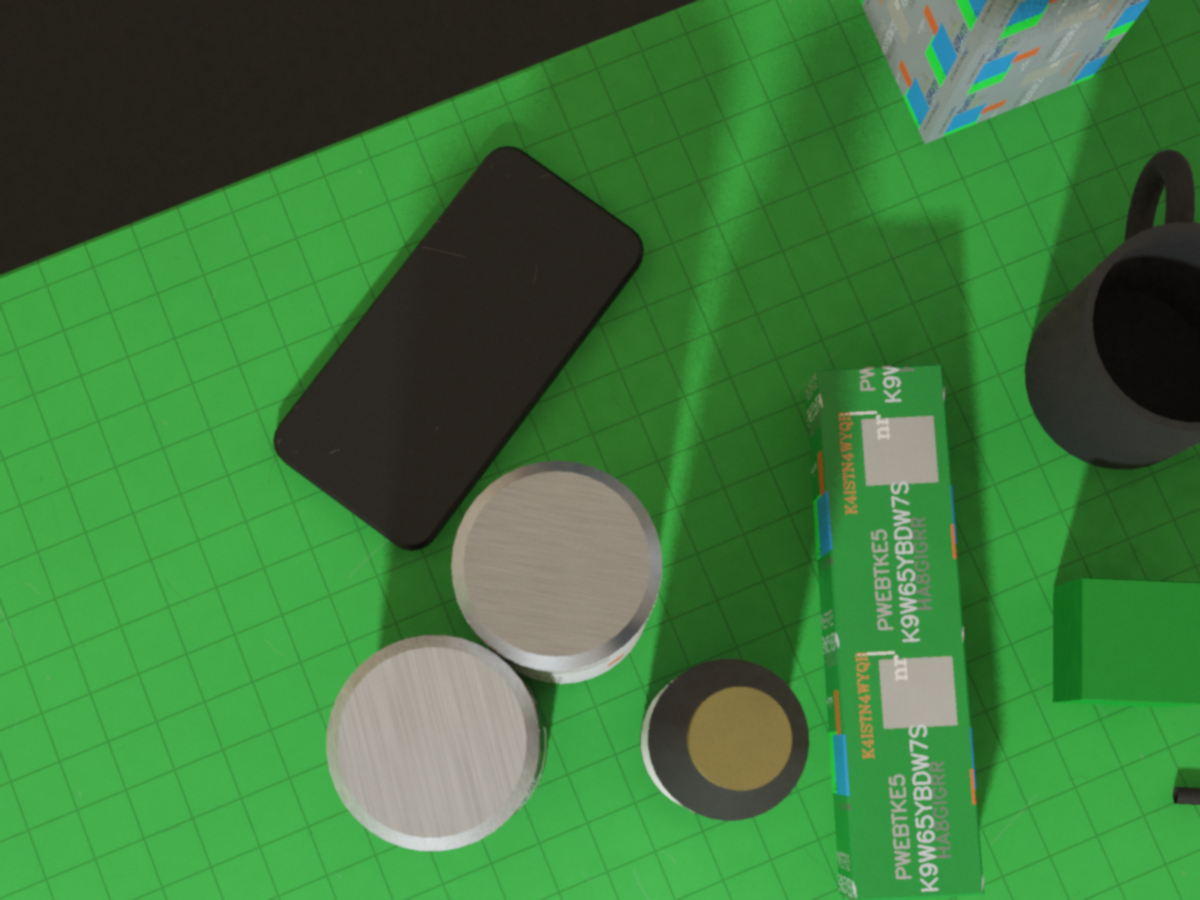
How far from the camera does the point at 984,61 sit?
65.9 centimetres

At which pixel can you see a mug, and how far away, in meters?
(1128, 337), 0.726 meters

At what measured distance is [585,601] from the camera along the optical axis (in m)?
0.59

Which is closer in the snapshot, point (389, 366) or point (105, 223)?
point (389, 366)

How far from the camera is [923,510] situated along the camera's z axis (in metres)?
0.68

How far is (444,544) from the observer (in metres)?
0.72

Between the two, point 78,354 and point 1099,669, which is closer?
point 1099,669

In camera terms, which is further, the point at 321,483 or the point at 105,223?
the point at 105,223

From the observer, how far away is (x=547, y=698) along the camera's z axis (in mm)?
707

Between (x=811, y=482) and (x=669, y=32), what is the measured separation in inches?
7.33

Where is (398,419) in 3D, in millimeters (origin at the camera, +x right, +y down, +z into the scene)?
(-76, -11, 715)

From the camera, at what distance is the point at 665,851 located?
2.292ft

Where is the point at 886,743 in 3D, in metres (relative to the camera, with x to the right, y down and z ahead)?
(0.100, 0.103, 0.666)

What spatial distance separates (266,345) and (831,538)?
0.746ft

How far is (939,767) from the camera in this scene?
665mm

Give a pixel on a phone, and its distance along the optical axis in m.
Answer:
[458, 348], 0.719 m

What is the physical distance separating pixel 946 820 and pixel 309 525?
257mm

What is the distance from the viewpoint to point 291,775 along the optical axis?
70.2 cm

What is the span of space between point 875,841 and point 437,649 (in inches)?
7.05
